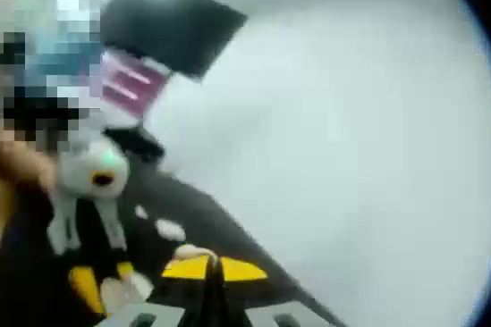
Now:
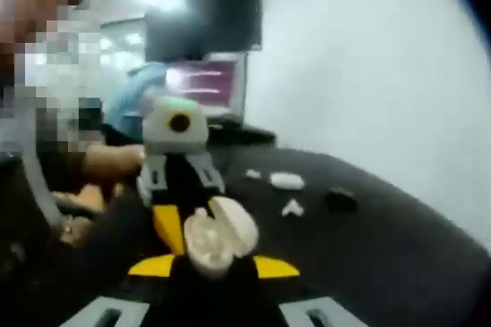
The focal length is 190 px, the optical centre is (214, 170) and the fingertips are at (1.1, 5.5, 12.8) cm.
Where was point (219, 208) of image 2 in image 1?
[133, 286]
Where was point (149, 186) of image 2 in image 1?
[64, 242]
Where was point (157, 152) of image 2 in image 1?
[71, 196]
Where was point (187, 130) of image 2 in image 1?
[107, 185]
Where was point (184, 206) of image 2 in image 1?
[97, 269]
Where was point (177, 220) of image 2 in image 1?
[94, 283]
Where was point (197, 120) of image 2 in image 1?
[119, 177]
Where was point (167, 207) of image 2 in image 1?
[84, 270]
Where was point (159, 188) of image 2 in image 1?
[73, 245]
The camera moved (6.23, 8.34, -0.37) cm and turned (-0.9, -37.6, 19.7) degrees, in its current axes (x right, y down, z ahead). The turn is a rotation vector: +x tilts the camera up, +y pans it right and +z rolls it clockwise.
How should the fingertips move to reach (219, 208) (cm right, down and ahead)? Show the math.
Same point in image 1: (133, 286)
Lens distortion: too large to triangulate
Depth ≈ 14.6 cm
Right of the camera = (x - centre x) × depth / focal length = (219 - 214) × 14.6 / 190 = 0.4 cm
Down from the camera = (y - centre y) × depth / focal length = (208 - 170) × 14.6 / 190 = 2.9 cm
Offset = (right, down, depth) - fingertips = (0.4, 2.9, 14.6) - (1.1, 5.5, 12.8) = (-0.7, -2.6, 1.8) cm
Between the fingers? no
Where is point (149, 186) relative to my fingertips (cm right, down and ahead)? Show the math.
Same point in image 1: (64, 242)
Lens distortion: too large to triangulate
Depth ≈ 17.8 cm
Right of the camera ≈ -6.4 cm
Down from the camera ≈ 1.5 cm
Offset = (right, down, depth) - fingertips = (-6.4, 1.5, 17.8) - (1.1, 5.5, 12.8) = (-7.5, -4.0, 5.0) cm
Between the fingers? no
